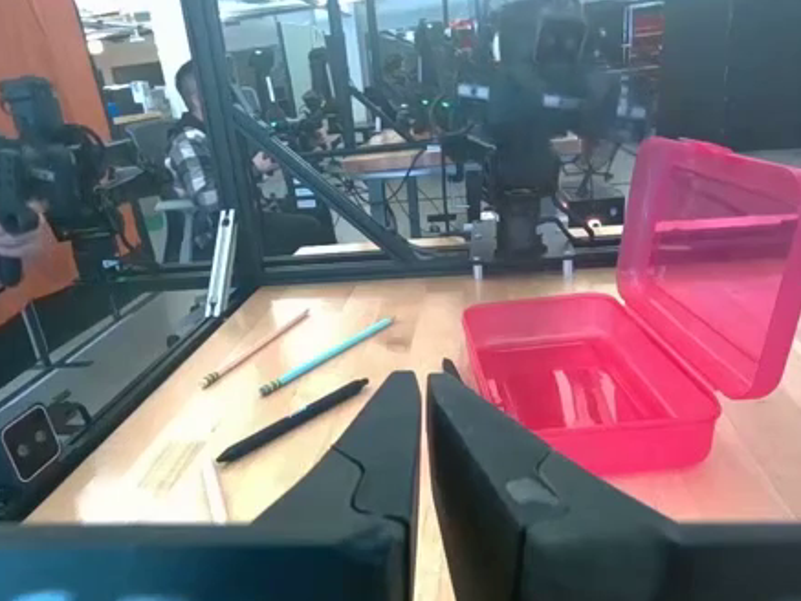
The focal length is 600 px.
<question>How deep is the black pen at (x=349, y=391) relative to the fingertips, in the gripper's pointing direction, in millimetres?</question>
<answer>340 mm</answer>
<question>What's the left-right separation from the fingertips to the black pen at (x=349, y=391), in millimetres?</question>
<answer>29 mm to the left</answer>
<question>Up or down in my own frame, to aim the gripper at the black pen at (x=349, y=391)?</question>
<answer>down</answer>
